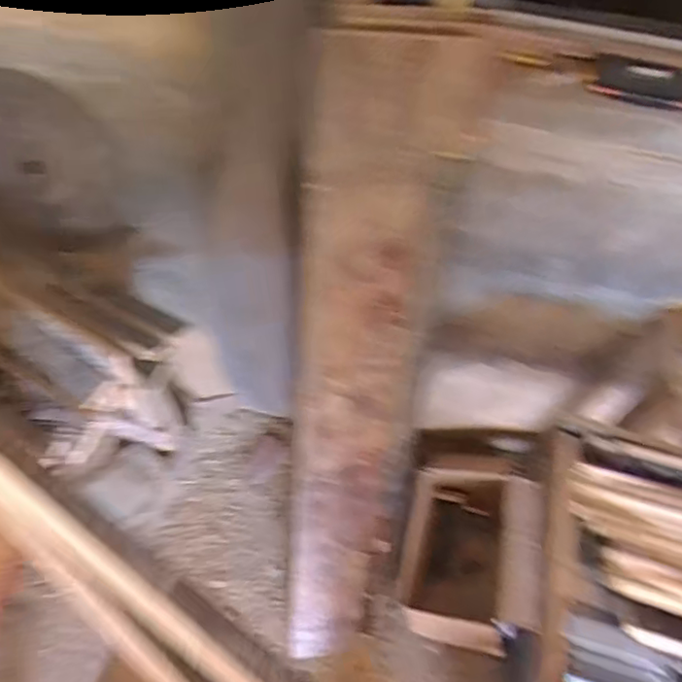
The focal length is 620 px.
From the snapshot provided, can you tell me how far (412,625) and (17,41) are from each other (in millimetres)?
1268

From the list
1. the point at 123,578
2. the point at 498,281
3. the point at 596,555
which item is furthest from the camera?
the point at 498,281

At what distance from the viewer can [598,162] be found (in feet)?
2.565

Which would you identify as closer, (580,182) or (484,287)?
(580,182)

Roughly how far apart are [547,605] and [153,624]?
1.859 feet

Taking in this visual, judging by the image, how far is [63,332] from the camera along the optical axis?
86.1 centimetres

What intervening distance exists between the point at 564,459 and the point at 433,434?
2.398 feet

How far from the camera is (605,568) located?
761 mm

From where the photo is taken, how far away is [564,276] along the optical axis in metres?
1.003

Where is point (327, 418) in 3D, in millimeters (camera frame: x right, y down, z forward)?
(-18, 104, 826)

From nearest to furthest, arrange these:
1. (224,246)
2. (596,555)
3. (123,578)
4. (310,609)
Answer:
(123,578) → (596,555) → (224,246) → (310,609)

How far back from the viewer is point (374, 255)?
0.675 m

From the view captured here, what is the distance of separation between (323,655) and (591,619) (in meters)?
0.721

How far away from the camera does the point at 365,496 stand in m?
0.941

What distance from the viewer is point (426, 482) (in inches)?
54.16

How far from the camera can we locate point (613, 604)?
72.8 centimetres

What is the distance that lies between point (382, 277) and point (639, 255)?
429 millimetres

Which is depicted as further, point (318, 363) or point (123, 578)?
point (318, 363)

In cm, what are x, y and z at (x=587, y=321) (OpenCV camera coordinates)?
(44.1, -3.6, 110.2)

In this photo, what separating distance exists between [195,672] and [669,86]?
0.810 m

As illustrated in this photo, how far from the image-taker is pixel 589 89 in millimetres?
756

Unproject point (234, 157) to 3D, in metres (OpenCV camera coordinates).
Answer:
(-0.134, -0.231, 0.777)

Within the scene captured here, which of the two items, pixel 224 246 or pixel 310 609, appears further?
pixel 310 609
